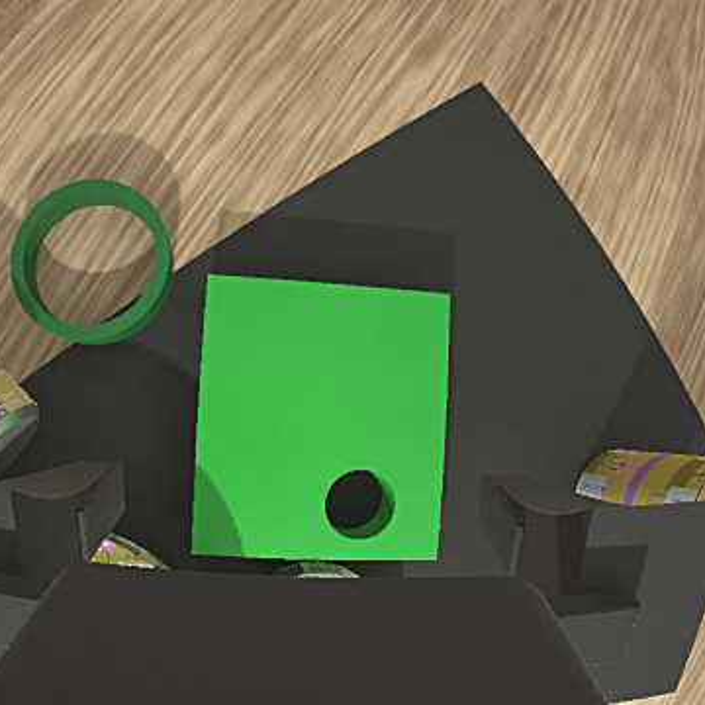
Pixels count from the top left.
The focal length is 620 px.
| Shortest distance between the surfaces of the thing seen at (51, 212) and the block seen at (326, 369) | 2.2 cm |
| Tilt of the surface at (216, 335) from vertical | 90° |
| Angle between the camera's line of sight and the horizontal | 78° |
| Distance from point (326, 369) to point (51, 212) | 17.9 cm |
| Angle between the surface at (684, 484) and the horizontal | 90° |
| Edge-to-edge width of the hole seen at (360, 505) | 3.8 cm |
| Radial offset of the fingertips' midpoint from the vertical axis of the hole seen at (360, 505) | 5.8 cm |
